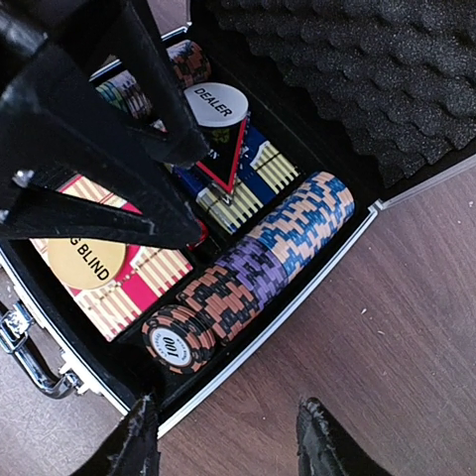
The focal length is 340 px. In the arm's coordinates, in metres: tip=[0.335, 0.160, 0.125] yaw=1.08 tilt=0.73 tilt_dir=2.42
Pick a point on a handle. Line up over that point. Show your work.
Handle: pixel (10, 324)
Where the gripper would land: (197, 380)
Gap right in the image ≈ -0.110 m
Gap up in the image ≈ 0.026 m
Image right, in the arm's axes = (cos(yaw), sin(yaw)) = (cos(1.08), sin(1.08)) = (0.471, 0.882)
Image up, in the arm's axes = (-sin(yaw), cos(yaw)) = (-0.882, 0.471)
Move = gap right × image right + gap up × image up = -0.110 × (0.471, 0.882) + 0.026 × (-0.882, 0.471) = (-0.075, -0.085) m
Target = tip + move = (0.335, 0.160) + (-0.075, -0.085) = (0.260, 0.075) m
Length of the move = √((-0.075)² + (-0.085)²) = 0.113 m
Lined up before moving (within 0.02 m)? 0.113 ≥ 0.02, so no
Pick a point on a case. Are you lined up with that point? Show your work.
Case: pixel (109, 369)
Where the gripper would land: (197, 380)
Gap right in the image ≈ -0.048 m
Gap up in the image ≈ 0.006 m
Image right, in the arm's axes = (cos(yaw), sin(yaw)) = (cos(1.08), sin(1.08)) = (0.471, 0.882)
Image up, in the arm's axes = (-sin(yaw), cos(yaw)) = (-0.882, 0.471)
Move = gap right × image right + gap up × image up = -0.048 × (0.471, 0.882) + 0.006 × (-0.882, 0.471) = (-0.028, -0.040) m
Target = tip + move = (0.335, 0.160) + (-0.028, -0.040) = (0.307, 0.120) m
Length of the move = √((-0.028)² + (-0.040)²) = 0.049 m
Lined up (within 0.02 m)? 0.049 ≥ 0.02, so no
